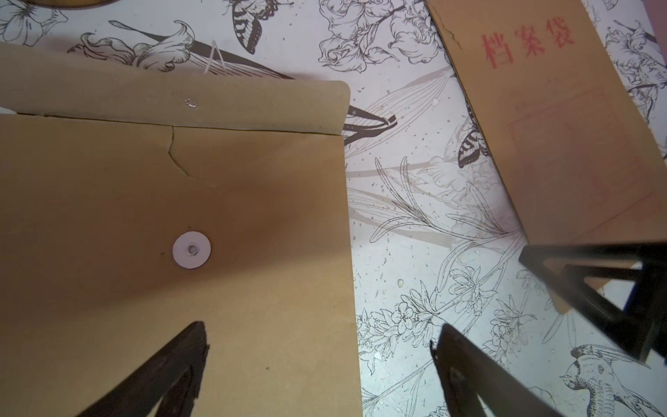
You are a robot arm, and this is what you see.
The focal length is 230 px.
Query: Would the tear located at x=173, y=151 have to move leftward in the picture to reach its centre?
Result: no
Query: If the goal is to get the tear located at x=173, y=151 nearer the photo's vertical midline, should I tap its right or left side?
Result: left
